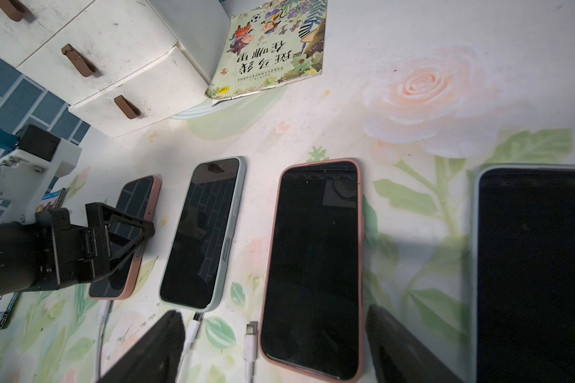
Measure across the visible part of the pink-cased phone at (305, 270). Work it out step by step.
True span: about 7.3 cm
Edge pixels: (267, 270), (362, 270)
Span in the image = 362 - 267 = 95 px
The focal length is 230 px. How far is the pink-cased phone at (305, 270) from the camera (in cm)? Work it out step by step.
Depth = focal length * true span / span in the image = 230 * 7.3 / 95 = 17.7 cm
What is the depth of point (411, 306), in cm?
14.6
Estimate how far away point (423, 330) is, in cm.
13.9
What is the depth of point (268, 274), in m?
0.190
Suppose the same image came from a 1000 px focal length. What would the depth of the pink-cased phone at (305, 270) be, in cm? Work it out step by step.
Depth = focal length * true span / span in the image = 1000 * 7.3 / 95 = 76.8 cm
